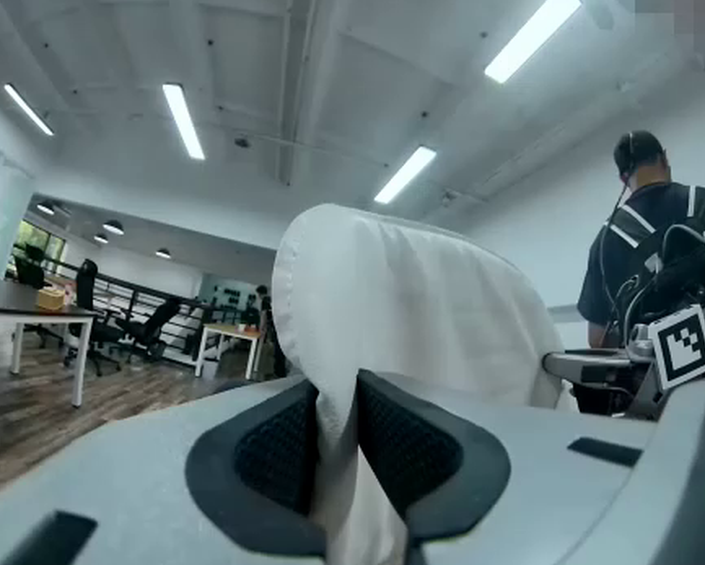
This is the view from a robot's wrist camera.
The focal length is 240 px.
1. does the spot at pixel (318, 148) sit closer to the lens than the spot at pixel (223, 282) does
(yes/no)
yes
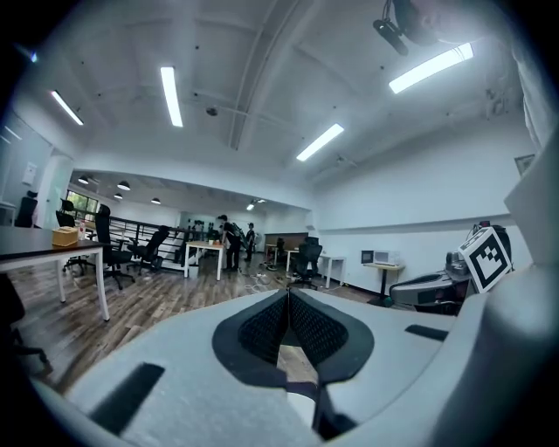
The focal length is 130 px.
2. does the spot at pixel (275, 248) sit closer to the lens than the spot at pixel (348, 238) does
(yes/no)
no
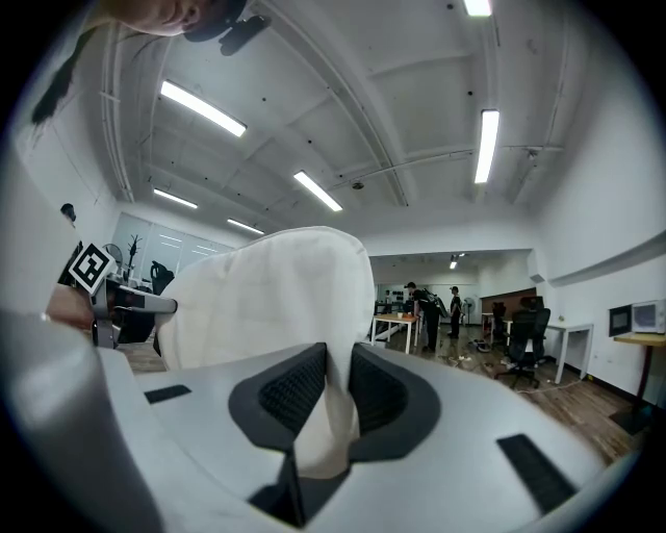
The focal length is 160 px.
3. does the spot at pixel (432, 336) sit closer to the lens than the spot at pixel (302, 162) does
(yes/no)
no
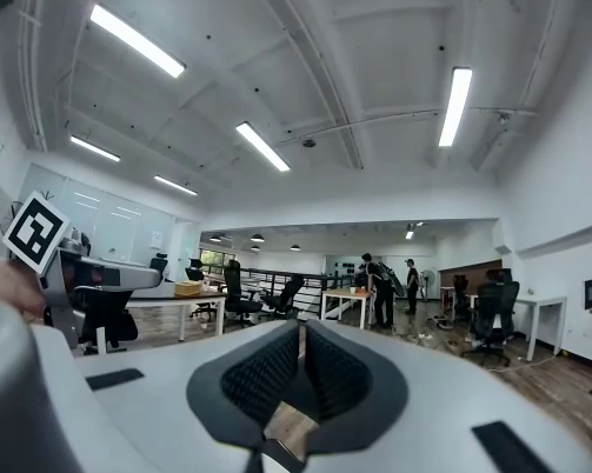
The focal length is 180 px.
4. does the spot at pixel (354, 317) sit closer to the lens than the spot at pixel (272, 128) does
(yes/no)
no
